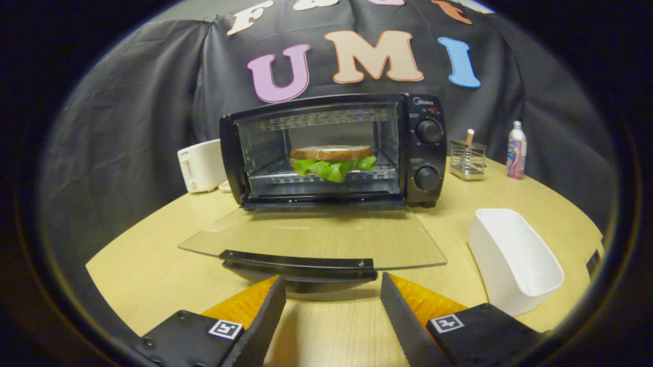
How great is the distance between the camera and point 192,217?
0.34m

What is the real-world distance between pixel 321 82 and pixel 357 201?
24.10 inches

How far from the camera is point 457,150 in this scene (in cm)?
42.6

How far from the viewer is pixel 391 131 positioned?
0.30 metres

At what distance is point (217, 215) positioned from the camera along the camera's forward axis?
13.47 inches

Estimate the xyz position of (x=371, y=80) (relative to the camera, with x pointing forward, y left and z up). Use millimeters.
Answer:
(625, -160, 450)

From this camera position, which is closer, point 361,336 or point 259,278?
point 361,336

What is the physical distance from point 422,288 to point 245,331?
111 mm

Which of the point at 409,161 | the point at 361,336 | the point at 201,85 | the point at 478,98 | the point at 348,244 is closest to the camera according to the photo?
the point at 361,336

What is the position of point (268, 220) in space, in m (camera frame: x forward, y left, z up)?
(0.302, 0.095, -0.068)

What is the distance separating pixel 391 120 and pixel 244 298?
0.31 metres

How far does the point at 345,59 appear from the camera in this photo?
0.60m

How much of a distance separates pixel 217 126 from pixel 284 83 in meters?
0.39

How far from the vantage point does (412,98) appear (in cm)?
22.4

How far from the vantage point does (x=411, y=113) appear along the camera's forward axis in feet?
0.76

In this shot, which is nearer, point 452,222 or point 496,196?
point 452,222

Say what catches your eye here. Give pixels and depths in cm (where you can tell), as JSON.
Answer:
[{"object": "glass door", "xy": [316, 236]}, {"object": "toaster oven", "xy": [416, 155], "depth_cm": 25.0}, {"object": "door handle", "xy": [299, 263], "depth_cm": 13.3}]

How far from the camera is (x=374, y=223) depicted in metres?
0.27
